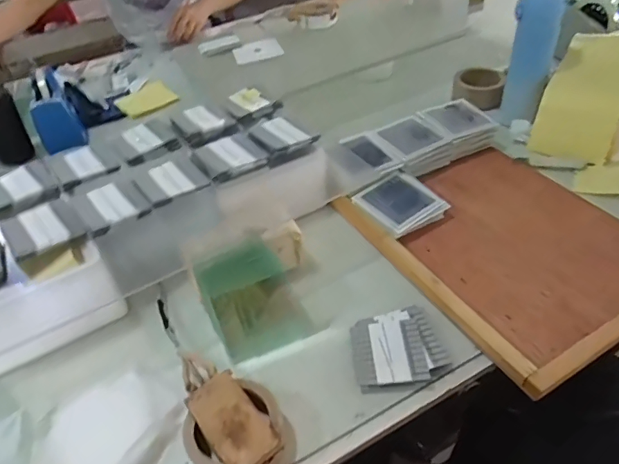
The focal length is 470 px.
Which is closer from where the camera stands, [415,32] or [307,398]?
[307,398]

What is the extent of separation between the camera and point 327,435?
475 millimetres

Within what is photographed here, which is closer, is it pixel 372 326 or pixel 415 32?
pixel 372 326

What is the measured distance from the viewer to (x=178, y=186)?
2.010ft

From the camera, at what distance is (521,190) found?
0.712m

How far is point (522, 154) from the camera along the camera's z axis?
2.630ft

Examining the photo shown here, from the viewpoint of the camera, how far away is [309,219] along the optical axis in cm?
73.0

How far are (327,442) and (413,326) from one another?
0.160 metres

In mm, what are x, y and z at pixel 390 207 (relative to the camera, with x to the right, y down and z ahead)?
(117, -35, 677)

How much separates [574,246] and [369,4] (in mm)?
912

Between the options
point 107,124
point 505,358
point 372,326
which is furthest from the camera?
point 107,124

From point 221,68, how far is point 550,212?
27.58 inches

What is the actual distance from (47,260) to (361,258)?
1.287 ft

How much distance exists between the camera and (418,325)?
1.785 ft

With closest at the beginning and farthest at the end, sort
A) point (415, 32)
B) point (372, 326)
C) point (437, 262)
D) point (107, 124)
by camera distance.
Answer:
1. point (372, 326)
2. point (437, 262)
3. point (107, 124)
4. point (415, 32)

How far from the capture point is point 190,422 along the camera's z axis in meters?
0.459

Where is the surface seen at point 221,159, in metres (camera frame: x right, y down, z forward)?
(-0.120, -0.099, 0.648)

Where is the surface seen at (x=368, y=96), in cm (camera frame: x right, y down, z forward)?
(13.4, -30.9, 108.0)

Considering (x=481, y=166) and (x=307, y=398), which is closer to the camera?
(x=307, y=398)

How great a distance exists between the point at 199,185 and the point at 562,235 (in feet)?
1.585

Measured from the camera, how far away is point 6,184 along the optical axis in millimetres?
646

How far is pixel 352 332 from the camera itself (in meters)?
0.547

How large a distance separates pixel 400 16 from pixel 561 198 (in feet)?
2.540
